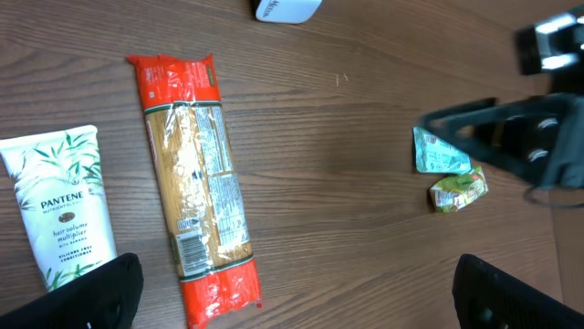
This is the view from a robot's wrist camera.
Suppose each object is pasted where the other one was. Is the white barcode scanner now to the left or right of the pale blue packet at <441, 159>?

Right.

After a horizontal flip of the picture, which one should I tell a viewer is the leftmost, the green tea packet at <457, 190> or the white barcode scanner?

The green tea packet.

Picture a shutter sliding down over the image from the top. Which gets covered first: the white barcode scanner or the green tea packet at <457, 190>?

The white barcode scanner.

